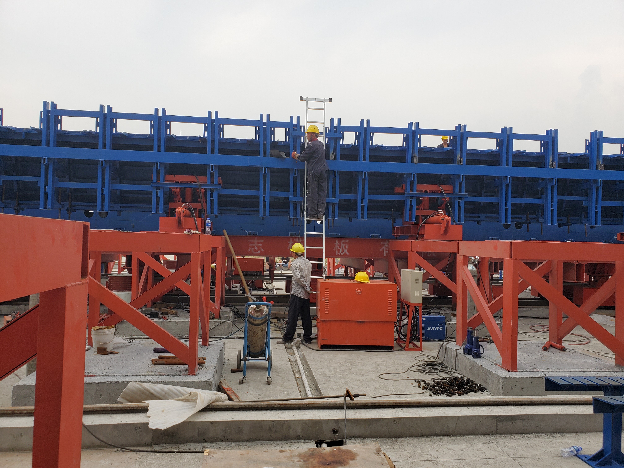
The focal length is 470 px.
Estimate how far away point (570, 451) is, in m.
3.757
